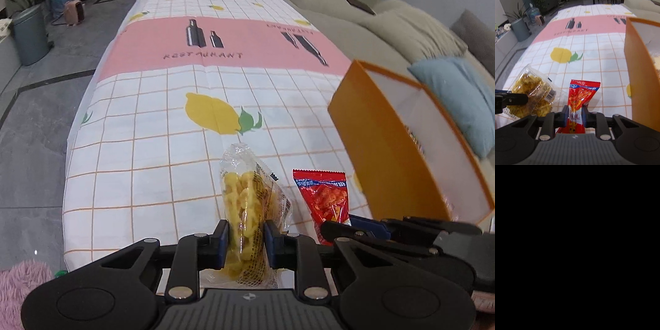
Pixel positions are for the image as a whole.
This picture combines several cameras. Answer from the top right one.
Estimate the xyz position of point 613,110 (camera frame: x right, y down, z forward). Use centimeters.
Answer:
(7.2, 5.7, 19.5)

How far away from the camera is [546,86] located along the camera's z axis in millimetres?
176

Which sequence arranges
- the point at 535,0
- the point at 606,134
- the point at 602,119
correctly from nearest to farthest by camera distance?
the point at 606,134
the point at 602,119
the point at 535,0

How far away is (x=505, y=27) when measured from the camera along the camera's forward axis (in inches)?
51.07

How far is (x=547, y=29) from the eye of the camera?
1.739 feet

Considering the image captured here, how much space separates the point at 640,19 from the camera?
0.20m

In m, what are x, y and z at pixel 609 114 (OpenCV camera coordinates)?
(0.064, 0.063, 0.192)

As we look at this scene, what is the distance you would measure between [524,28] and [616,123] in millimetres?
1940

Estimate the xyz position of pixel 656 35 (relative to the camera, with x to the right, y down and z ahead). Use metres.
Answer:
(0.238, -0.141, 0.222)

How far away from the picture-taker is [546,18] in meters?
2.15

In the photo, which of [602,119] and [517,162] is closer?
[517,162]

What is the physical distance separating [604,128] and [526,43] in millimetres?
1735

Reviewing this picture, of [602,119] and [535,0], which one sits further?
[535,0]

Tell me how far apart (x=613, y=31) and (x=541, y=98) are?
39.6 centimetres

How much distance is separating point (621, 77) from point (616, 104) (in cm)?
7.6

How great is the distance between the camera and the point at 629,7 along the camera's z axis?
0.73 meters

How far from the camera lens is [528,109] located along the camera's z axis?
0.15 meters

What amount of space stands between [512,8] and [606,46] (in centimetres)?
234.5

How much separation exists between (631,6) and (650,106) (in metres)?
1.06

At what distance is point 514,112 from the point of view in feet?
0.47

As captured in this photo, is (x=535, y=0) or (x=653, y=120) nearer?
(x=653, y=120)

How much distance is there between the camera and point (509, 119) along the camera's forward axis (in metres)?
0.22

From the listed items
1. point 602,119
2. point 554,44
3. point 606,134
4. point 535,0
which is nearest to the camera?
point 606,134
